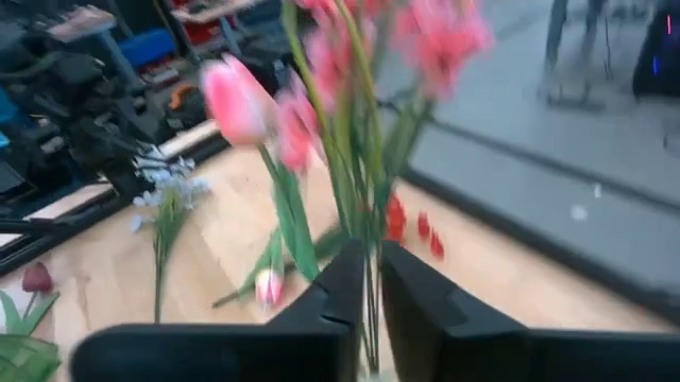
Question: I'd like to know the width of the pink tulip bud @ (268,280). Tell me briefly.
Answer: Something like 3.4 cm.

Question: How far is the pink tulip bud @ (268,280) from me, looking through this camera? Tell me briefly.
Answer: About 43.4 cm.

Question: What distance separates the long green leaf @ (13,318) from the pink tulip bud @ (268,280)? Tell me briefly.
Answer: I get 43.4 cm.

